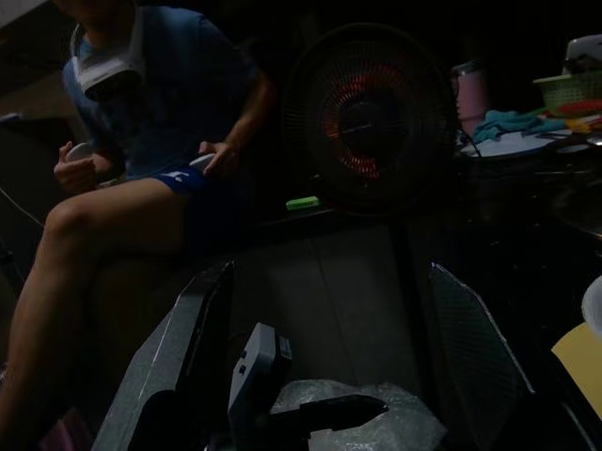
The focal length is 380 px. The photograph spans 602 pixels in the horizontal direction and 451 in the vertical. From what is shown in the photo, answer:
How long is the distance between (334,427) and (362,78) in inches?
21.83

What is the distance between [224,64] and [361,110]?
0.455 meters

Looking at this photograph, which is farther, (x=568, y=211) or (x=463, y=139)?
(x=463, y=139)

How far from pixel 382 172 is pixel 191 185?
0.426 metres

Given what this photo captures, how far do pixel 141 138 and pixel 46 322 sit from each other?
0.518 meters

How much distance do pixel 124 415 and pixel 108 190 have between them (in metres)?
0.763

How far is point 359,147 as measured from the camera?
70.8cm

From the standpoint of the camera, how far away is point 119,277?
72.9 centimetres

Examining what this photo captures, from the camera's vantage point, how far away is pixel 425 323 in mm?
801

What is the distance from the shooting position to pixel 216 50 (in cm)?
95.3

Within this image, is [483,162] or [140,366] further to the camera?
[483,162]

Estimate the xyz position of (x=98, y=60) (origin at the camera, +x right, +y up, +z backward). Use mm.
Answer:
(-503, 385, -946)

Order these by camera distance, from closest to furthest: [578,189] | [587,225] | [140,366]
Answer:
[140,366], [587,225], [578,189]

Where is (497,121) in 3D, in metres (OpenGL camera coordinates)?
(0.438, 0.212, -0.856)

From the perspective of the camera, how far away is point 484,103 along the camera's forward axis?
3.034 feet

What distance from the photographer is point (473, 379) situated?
8.3 centimetres

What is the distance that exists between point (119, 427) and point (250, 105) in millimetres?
974

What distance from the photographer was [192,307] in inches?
3.23

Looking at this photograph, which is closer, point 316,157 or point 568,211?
point 568,211

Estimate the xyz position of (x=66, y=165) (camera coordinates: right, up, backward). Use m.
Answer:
(-0.576, 0.123, -0.935)

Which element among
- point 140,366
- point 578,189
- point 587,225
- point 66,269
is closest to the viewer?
point 140,366

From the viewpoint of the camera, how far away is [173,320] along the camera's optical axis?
78 mm

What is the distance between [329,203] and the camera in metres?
0.764
